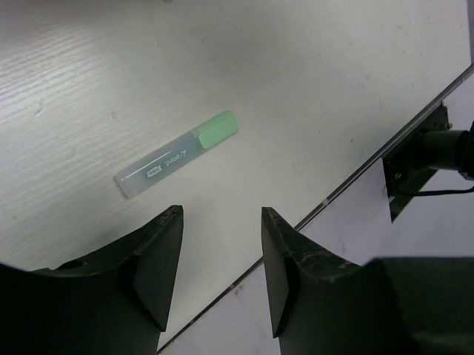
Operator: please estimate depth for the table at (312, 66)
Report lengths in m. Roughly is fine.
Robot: 0.33 m
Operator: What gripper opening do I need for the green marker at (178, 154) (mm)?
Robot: 23 mm
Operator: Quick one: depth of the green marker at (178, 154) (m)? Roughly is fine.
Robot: 0.24 m
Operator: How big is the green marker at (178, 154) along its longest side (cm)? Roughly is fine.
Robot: 12 cm
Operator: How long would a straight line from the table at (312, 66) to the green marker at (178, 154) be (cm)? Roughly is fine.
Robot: 19 cm
